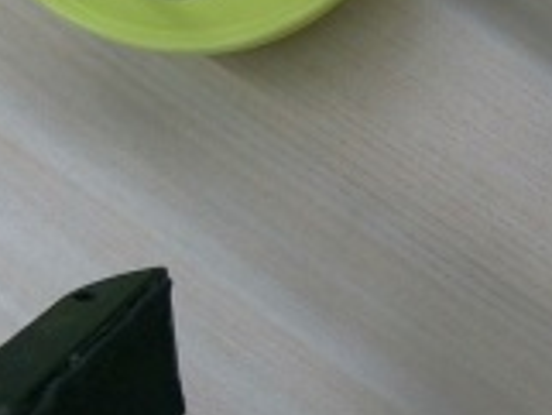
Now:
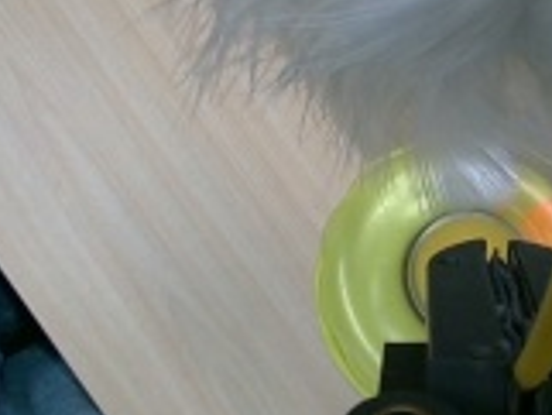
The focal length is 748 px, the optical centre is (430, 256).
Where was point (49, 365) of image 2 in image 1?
out of view
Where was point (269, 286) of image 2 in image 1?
out of view
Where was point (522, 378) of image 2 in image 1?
on the gripper
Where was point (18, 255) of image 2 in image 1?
out of view
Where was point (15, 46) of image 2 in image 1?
out of view
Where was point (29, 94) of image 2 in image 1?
out of view
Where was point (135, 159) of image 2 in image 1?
out of view
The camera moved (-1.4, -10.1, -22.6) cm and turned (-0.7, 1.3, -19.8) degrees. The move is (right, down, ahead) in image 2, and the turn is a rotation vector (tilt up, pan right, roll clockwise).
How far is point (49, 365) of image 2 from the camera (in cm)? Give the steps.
In image 1: out of view, so can't triangulate
Depth: about 45.6 cm
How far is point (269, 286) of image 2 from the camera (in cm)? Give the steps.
In image 1: out of view, so can't triangulate
Depth: about 39.8 cm
